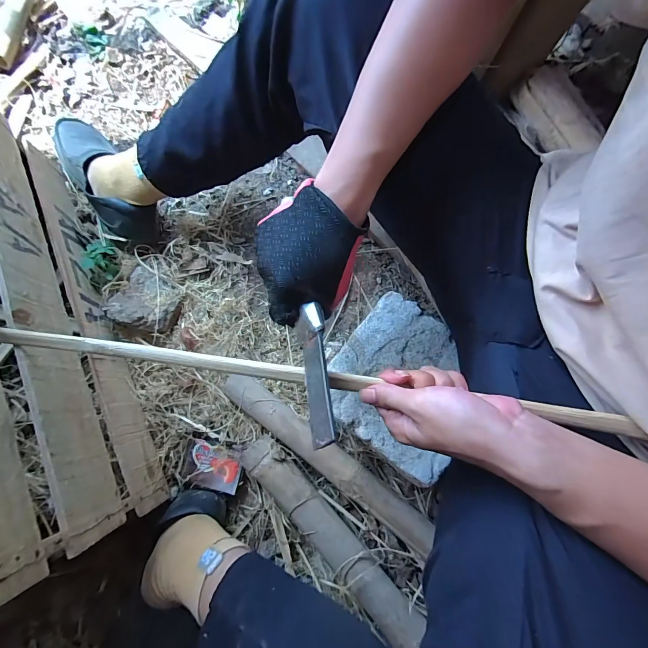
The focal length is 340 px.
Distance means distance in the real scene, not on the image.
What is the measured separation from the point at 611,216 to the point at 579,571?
0.801 feet

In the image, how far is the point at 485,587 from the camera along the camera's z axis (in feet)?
0.783

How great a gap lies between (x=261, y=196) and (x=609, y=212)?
533 millimetres

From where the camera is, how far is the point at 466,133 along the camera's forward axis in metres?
0.363

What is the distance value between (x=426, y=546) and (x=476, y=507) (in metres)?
0.252

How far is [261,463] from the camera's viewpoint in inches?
19.29

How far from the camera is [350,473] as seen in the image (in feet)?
1.632

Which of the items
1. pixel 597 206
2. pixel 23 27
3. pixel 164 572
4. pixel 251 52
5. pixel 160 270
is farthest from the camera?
pixel 23 27

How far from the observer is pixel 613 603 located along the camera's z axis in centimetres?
22.9

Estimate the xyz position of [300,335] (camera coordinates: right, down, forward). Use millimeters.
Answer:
(-22, 11, 321)

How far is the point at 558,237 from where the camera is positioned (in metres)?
0.303

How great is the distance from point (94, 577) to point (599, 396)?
66.3cm

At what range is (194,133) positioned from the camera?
44.7 centimetres

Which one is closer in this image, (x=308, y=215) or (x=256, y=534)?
(x=308, y=215)

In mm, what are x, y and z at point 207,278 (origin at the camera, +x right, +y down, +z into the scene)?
(-198, -79, 584)

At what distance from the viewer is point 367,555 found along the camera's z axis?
18.74 inches

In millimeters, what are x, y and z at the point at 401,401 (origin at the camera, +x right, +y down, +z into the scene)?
(62, 62, 272)

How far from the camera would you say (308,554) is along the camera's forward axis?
20.21 inches

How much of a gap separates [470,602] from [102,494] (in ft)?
1.224

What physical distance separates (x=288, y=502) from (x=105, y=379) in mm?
310

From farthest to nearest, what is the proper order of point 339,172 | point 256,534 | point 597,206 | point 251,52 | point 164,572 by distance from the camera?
1. point 256,534
2. point 164,572
3. point 251,52
4. point 339,172
5. point 597,206

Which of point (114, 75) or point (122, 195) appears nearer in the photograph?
point (122, 195)

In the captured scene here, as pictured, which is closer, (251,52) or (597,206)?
(597,206)
